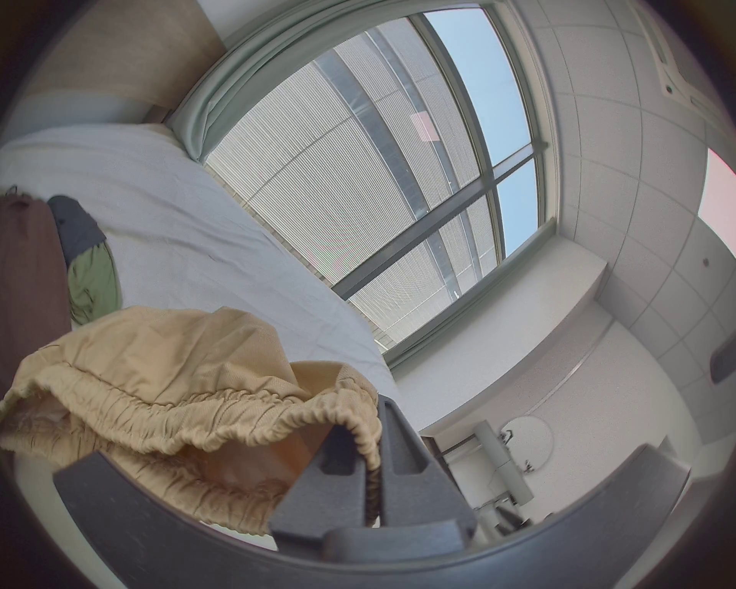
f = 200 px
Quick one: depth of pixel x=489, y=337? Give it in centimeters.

Close to 181 centimeters.

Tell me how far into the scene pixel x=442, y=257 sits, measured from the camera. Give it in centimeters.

172 centimeters.

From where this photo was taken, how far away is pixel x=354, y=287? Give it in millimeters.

Depth: 1527 millimeters.

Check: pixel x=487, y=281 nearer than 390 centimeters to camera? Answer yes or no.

Yes.

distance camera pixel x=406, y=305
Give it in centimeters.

Roughly 190 centimeters.

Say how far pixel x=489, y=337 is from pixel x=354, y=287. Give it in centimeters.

My estimate is 146 centimeters.

